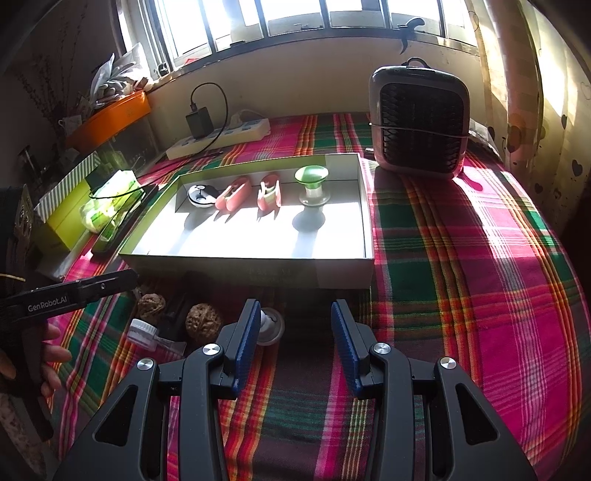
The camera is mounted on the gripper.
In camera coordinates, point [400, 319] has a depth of 13.8 cm.
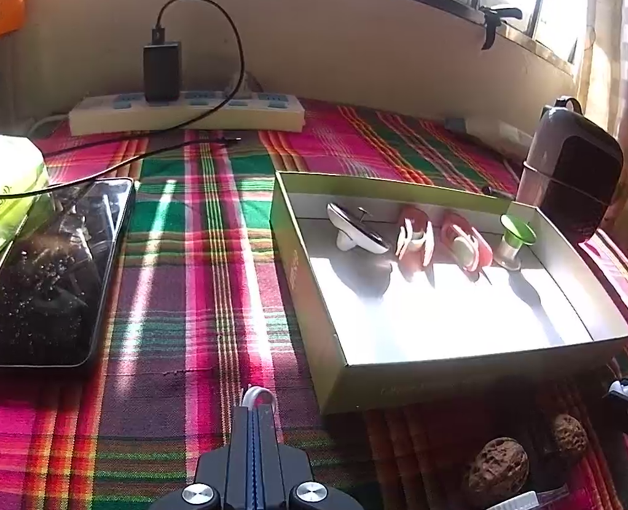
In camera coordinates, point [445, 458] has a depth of 14.5 cm.
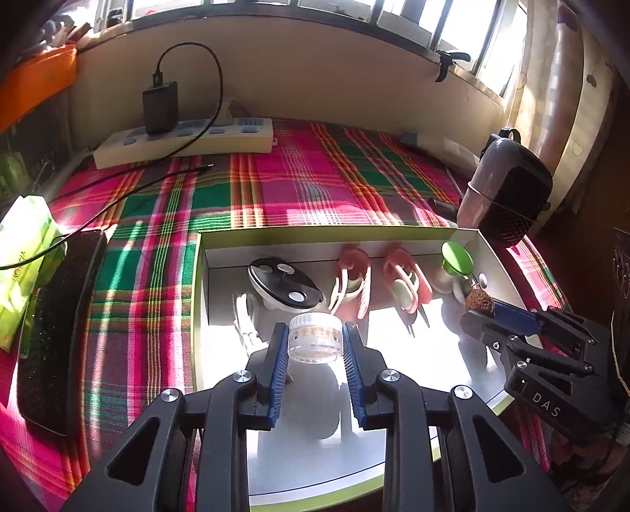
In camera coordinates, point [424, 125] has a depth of 42.3 cm.
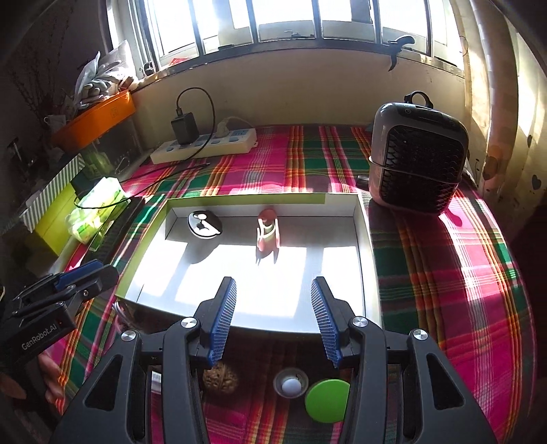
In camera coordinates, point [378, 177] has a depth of 21.7 cm.
